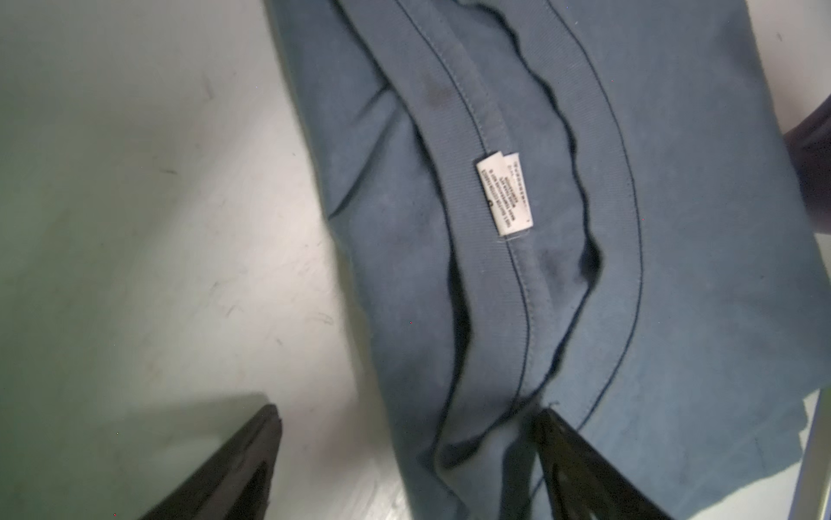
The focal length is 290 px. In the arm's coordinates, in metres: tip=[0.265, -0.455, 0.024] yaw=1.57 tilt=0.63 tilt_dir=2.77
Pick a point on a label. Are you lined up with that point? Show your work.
Label: at (500, 170)
Going straight down, the gripper lands at: (411, 419)
Offset right in the picture ≈ 0.029 m
Offset up in the picture ≈ 0.077 m
Picture right, in the arm's axes = (cos(yaw), sin(yaw)) = (cos(1.57), sin(1.57)) = (0.001, 1.000)
Picture up, in the arm's axes = (-sin(yaw), cos(yaw)) = (-1.000, 0.001)
Move = offset right × picture right + offset up × picture up = 0.029 × (0.001, 1.000) + 0.077 × (-1.000, 0.001) = (-0.077, 0.029) m
Goal = tip + move = (0.265, -0.455) + (-0.077, 0.029) = (0.188, -0.426) m
Length of the move = √((-0.077)² + 0.029²) = 0.082 m
Lined up (within 0.02 m)? 0.082 ≥ 0.02, so no
